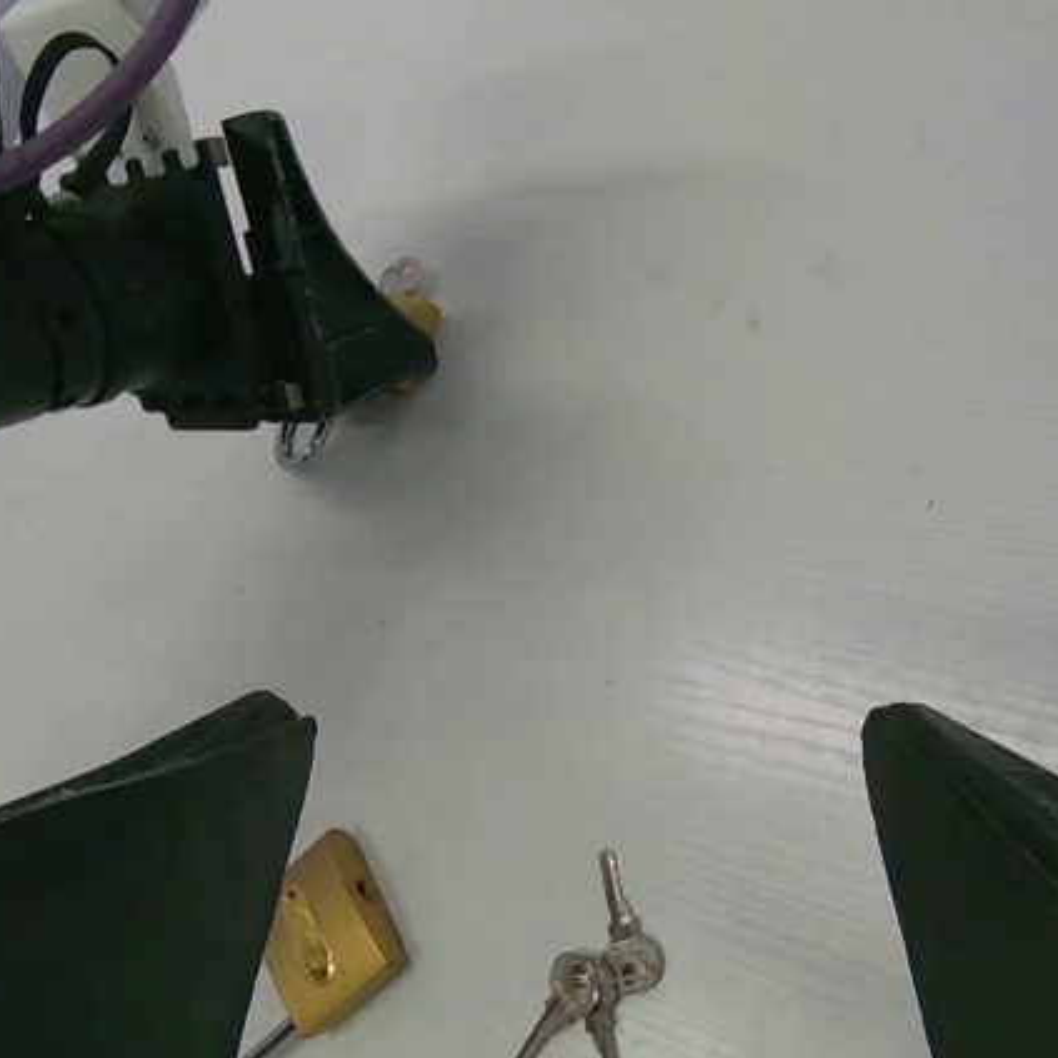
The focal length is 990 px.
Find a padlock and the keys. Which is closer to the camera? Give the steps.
Padlock: at (336, 934), depth ≈ 33.8 cm
Keys: at (601, 981), depth ≈ 29.8 cm
Depths: 29.8 < 33.8
Closer to the camera: keys
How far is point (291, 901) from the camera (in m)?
0.35
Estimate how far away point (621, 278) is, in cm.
37.9
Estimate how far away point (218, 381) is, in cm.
33.7
